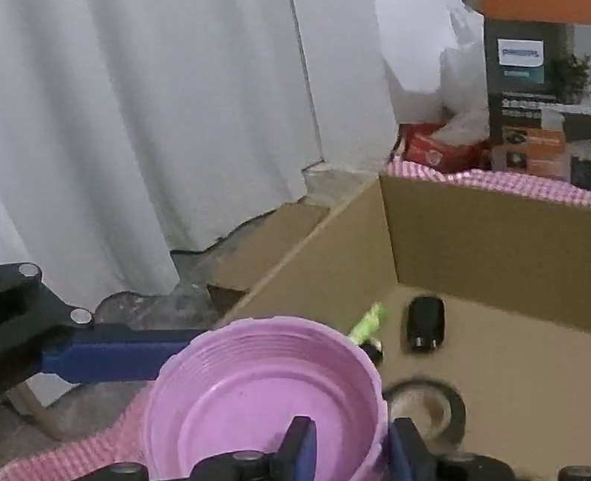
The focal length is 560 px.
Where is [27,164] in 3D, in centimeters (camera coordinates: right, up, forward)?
(-62.9, 18.9, 120.3)

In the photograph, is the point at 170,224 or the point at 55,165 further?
the point at 170,224

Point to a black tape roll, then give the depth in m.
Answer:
(426,404), 0.397 m

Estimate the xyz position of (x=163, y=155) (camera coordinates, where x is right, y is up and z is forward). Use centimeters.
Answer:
(-34.7, 22.7, 143.5)

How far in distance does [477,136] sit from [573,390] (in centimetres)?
124.9

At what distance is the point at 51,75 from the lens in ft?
3.885

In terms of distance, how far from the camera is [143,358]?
15.8 cm

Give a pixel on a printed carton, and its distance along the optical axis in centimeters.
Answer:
[580, 105], 113.1 centimeters

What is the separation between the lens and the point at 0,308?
151 millimetres

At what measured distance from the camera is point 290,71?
5.558ft

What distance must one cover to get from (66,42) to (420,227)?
3.441ft

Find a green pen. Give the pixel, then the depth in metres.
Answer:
[368, 322], 0.476 metres

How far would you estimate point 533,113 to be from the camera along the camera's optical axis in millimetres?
1208

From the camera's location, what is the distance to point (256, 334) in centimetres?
16.0

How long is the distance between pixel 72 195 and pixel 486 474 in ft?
4.481

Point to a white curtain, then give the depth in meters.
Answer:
(42, 67), 1.168 meters

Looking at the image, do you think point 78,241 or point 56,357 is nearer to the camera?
point 56,357

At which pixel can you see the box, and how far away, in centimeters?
(565,262), 41.3 centimeters

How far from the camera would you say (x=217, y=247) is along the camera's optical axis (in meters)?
1.589

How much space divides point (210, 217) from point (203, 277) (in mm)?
190

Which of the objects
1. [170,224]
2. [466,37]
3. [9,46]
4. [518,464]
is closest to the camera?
[518,464]

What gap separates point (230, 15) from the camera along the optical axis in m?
1.476
